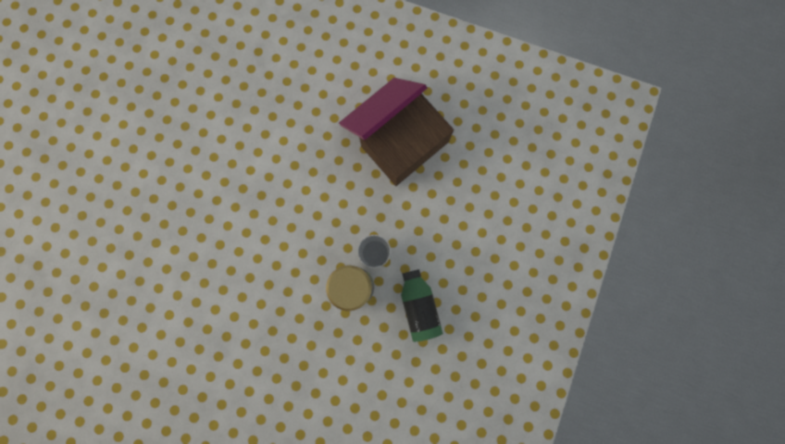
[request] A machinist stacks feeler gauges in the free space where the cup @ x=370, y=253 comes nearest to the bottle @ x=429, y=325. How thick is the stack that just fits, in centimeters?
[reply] Around 3.2 cm
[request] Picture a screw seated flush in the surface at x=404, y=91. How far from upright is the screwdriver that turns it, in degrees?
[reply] Around 54°
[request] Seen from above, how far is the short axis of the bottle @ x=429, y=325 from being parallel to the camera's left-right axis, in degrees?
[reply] Around 16°
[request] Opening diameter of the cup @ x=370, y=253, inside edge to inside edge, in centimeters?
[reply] Around 5.0 cm
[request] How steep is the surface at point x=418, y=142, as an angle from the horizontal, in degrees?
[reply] Around 0°
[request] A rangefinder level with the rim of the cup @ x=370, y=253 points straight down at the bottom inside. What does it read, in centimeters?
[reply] Around 5.5 cm
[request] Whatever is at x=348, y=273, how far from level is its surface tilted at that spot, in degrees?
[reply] Around 1°
